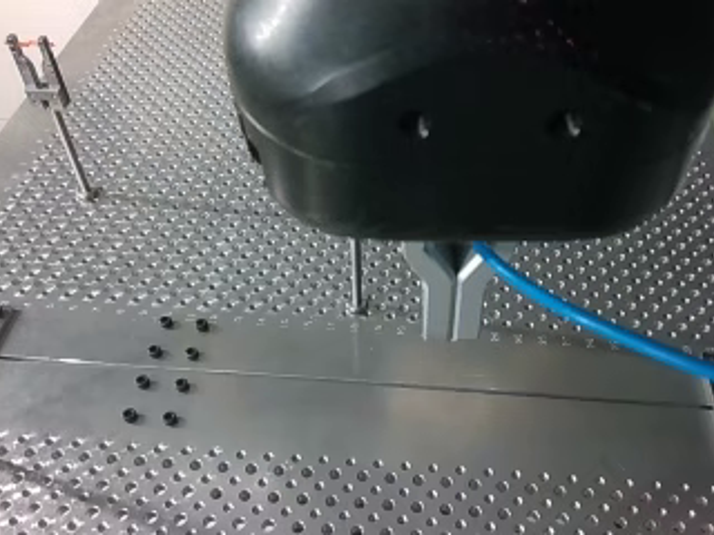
In the depth comparison of the spot at pixel column 170, row 384 and the clip-topped post at column 70, row 157, the closer one is the spot at pixel column 170, row 384.
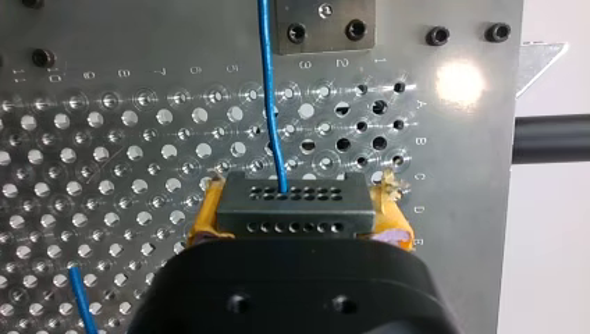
In the depth comparison of the connector at column 292, row 199 and the worktop at column 105, row 173, the closer one is the connector.
